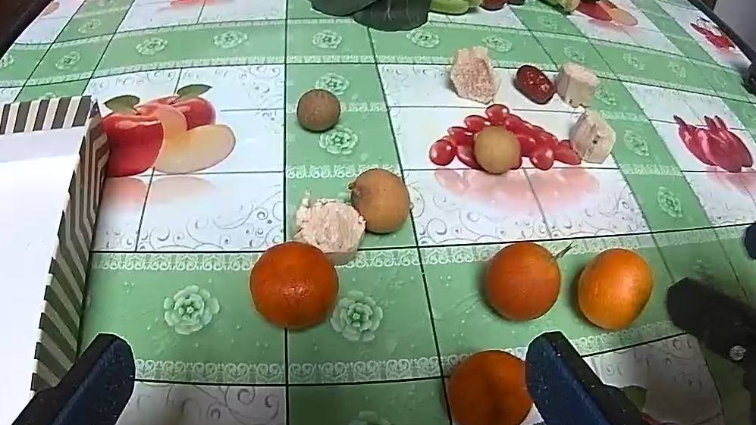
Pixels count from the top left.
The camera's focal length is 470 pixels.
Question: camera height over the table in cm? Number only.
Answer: 16.6

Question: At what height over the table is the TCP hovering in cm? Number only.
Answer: 4.4

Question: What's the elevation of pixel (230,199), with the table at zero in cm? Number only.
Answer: 0.0

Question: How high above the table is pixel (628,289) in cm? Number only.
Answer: 2.7

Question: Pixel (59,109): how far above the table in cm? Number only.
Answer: 3.2

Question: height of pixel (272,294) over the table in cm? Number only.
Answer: 2.2

